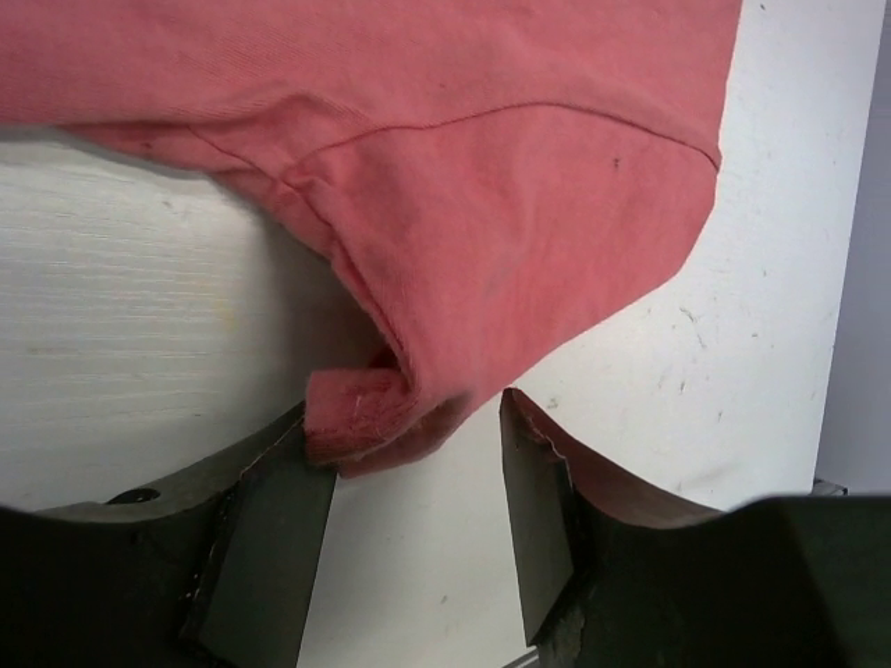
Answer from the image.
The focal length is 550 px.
The horizontal offset in the image from the tool tip to the cloth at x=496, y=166 is 2.1cm right.
In the gripper's forward direction, the gap from the tips to the cloth measures 6.1cm.
